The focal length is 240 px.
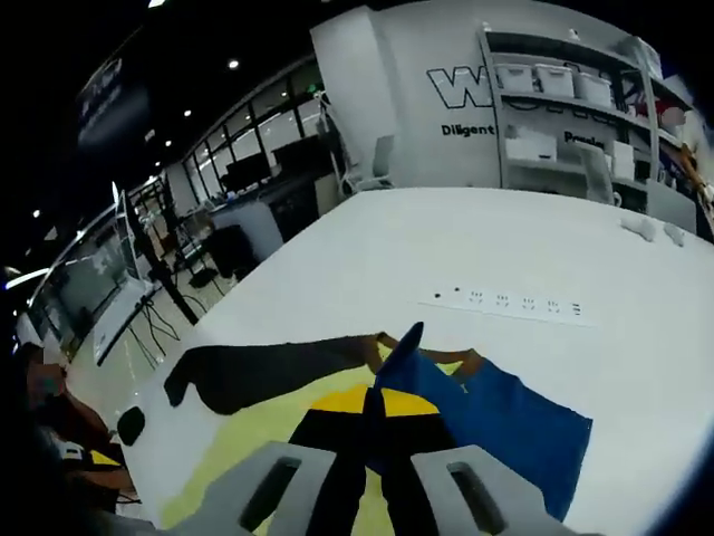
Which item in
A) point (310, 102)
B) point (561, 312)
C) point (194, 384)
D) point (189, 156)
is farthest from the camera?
point (189, 156)

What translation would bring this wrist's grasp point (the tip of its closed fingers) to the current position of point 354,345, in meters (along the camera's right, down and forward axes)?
(-0.032, 0.032, 0.176)

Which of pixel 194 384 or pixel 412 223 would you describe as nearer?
pixel 194 384

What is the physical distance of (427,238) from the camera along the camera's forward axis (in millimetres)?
508

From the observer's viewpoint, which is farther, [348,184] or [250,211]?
[348,184]

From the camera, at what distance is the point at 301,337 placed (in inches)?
13.50

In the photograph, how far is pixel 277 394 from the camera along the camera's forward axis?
259mm

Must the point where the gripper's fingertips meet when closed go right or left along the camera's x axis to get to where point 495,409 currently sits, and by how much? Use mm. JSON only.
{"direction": "right", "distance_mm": 115}

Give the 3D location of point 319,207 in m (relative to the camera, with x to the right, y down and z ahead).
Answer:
(-0.512, -0.737, 2.276)

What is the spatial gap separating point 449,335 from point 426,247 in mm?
237

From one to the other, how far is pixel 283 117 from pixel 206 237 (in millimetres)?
2250

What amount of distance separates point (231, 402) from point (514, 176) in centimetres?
231.5

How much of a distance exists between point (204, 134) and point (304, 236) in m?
5.149

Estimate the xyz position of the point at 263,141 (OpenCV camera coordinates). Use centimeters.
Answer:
(-185.5, -241.9, 329.3)

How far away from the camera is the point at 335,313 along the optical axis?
37.4cm

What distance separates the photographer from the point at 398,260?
0.460 m

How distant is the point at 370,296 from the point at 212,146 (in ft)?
18.713

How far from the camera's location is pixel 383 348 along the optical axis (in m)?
0.287

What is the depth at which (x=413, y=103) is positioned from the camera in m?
1.847

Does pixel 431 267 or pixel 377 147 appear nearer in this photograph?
pixel 431 267

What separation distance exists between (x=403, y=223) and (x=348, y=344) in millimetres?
392

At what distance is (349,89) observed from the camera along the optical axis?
1739mm

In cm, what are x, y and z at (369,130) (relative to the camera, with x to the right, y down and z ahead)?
(-0.2, -143.8, 193.8)

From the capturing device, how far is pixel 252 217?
6.376 feet

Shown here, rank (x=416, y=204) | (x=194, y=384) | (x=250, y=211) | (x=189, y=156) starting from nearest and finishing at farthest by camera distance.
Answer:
(x=194, y=384) < (x=416, y=204) < (x=250, y=211) < (x=189, y=156)

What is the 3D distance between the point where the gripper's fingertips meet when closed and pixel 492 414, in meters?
0.146

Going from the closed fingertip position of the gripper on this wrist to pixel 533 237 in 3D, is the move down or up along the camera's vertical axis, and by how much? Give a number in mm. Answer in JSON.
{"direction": "up", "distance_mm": 149}
